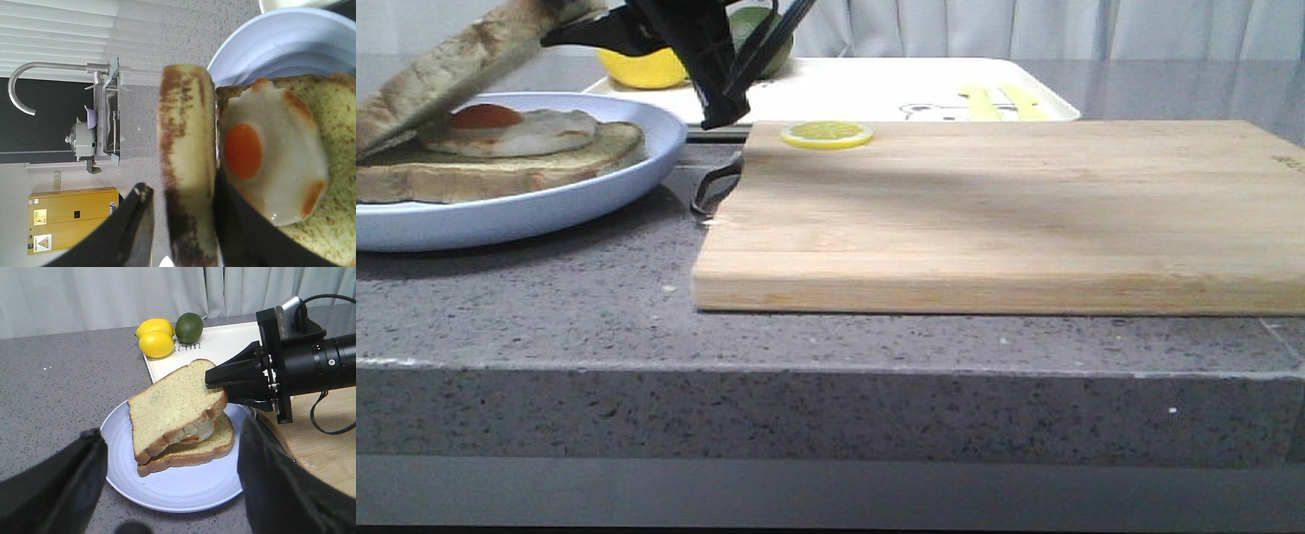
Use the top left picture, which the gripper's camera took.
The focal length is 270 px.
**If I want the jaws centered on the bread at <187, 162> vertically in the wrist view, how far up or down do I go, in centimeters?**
2.3 cm up

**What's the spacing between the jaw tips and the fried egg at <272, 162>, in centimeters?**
approx. 7.1 cm

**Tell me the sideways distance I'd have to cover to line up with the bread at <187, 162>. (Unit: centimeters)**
0.1 cm right

